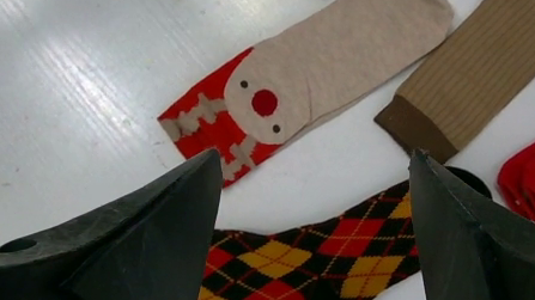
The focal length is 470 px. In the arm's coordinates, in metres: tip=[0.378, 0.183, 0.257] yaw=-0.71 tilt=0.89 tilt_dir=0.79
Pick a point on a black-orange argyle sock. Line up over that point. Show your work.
Black-orange argyle sock: pixel (311, 276)
Spot straight below the gripper: (302, 129)
Offset right in the image ≈ 0.008 m
Offset up in the image ≈ -0.121 m
Image right, in the arm's axes = (cos(yaw), sin(yaw)) = (cos(-0.71), sin(-0.71)) = (0.758, -0.652)
Image up, in the arm's axes = (-sin(yaw), cos(yaw)) = (0.652, 0.758)
Move = offset right × image right + offset up × image up = 0.008 × (0.758, -0.652) + (-0.121) × (0.652, 0.758) = (-0.073, -0.097) m
Goal = tip + move = (0.378, 0.183) + (-0.073, -0.097) = (0.305, 0.086) m
Distance to move = √((-0.073)² + (-0.097)²) = 0.121 m
Lined up before moving (within 0.02 m)? 0.121 ≥ 0.02, so no
